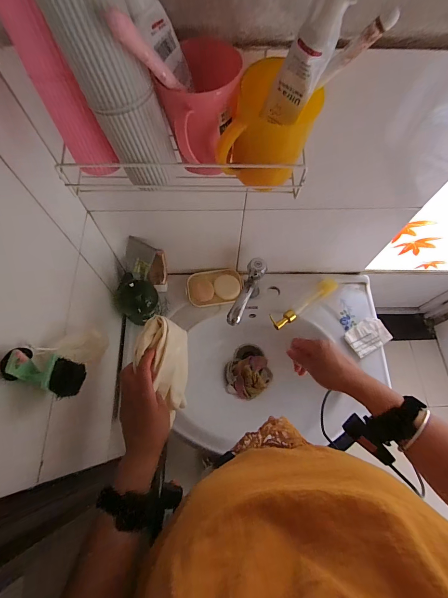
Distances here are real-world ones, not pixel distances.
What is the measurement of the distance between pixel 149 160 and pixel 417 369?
1.631 m

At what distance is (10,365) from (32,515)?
0.701 feet

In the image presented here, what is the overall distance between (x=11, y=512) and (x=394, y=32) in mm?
659

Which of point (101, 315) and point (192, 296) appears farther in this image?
point (192, 296)

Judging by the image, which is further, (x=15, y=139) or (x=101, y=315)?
(x=101, y=315)

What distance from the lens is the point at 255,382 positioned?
72.9cm

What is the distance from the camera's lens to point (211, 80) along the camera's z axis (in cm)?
31.0

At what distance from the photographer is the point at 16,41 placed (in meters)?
0.242

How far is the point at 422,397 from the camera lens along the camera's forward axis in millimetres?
1423

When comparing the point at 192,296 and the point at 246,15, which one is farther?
the point at 192,296

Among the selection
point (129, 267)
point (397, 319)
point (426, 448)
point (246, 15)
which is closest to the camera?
point (246, 15)

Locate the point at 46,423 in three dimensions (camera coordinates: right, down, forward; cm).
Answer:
(-23.3, 16.3, 38.6)

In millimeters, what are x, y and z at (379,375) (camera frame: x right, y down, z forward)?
(354, 174, 672)

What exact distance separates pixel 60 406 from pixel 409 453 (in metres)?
0.482

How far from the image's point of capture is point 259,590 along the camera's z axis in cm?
19.6

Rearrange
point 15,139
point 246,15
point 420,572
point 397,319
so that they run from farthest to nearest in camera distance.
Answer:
1. point 397,319
2. point 15,139
3. point 246,15
4. point 420,572

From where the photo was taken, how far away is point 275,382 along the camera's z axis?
0.751 metres

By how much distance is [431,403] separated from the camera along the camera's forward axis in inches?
54.81

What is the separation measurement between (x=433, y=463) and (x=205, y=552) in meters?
0.317

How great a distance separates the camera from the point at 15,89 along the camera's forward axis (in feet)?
1.093

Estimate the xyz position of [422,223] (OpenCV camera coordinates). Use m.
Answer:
(0.589, -0.225, 0.874)

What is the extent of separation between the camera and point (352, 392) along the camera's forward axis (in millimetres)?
414

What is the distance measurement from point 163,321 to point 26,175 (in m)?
0.264
